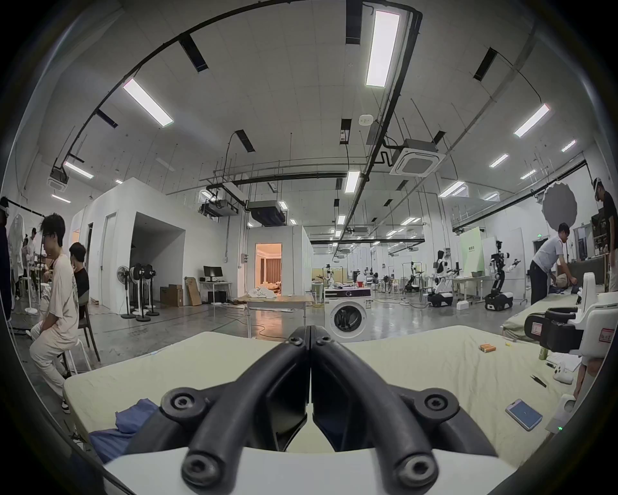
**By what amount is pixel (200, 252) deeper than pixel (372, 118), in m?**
It's 3.3 meters deeper.

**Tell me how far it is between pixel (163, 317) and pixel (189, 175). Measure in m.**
Around 6.4 meters, point to point.

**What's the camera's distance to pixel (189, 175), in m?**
Depth: 6.6 meters.

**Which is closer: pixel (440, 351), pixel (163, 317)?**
Going with pixel (440, 351).

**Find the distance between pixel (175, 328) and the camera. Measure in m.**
It's about 2.5 meters away.

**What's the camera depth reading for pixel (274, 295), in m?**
Around 2.4 meters.

